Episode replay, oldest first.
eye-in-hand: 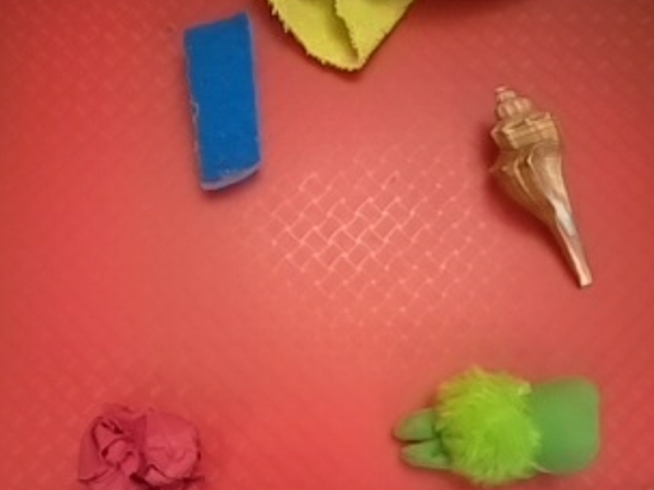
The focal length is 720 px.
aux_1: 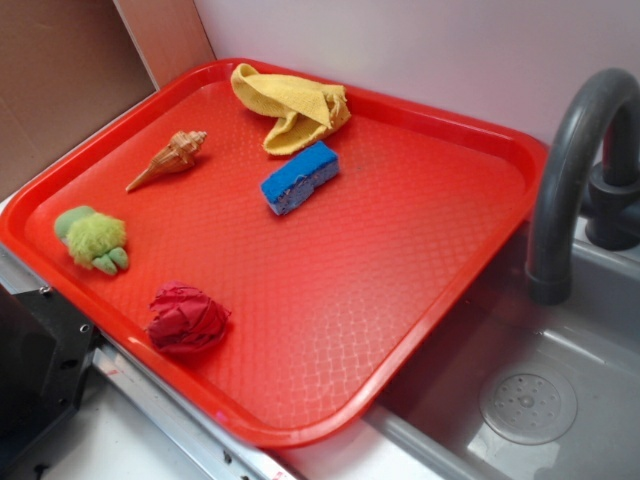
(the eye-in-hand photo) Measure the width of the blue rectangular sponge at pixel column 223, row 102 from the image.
Approx. 0.027 metres
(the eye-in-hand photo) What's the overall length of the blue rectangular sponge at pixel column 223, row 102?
Approx. 0.068 metres
